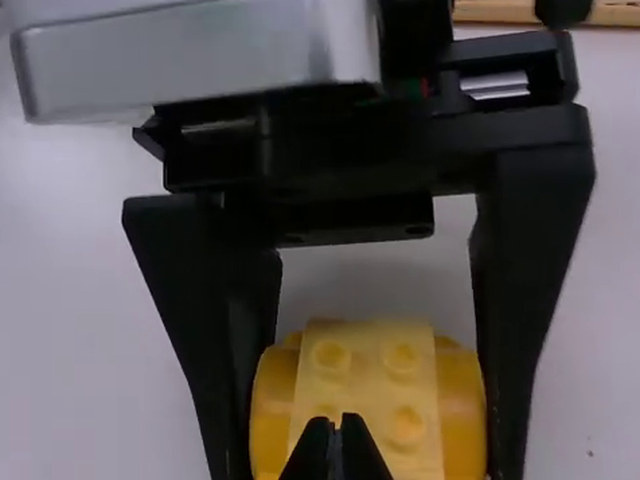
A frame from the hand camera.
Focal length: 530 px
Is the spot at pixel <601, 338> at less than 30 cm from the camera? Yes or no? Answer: Yes.
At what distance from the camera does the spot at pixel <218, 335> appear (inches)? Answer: 4.7
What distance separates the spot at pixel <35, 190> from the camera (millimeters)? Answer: 241
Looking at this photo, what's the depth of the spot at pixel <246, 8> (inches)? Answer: 2.7
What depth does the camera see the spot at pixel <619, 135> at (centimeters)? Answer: 25.0
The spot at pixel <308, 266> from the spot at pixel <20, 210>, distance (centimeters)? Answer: 13.2
